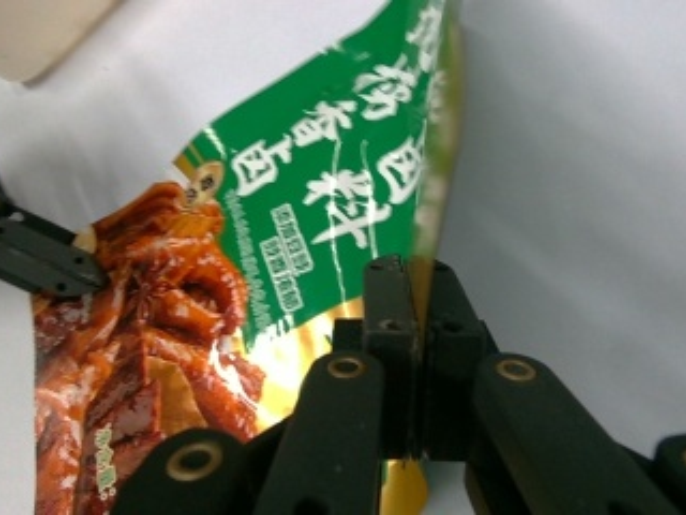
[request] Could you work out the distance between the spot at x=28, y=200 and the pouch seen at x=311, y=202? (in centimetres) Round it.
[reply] 19 centimetres
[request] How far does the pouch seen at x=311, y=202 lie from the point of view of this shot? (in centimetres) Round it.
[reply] 16 centimetres
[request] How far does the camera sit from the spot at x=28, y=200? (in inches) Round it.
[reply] 10 inches
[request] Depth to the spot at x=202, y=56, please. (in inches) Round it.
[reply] 9 inches
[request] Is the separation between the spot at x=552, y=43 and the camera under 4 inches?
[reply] no
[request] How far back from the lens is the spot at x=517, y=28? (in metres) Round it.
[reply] 0.16 metres
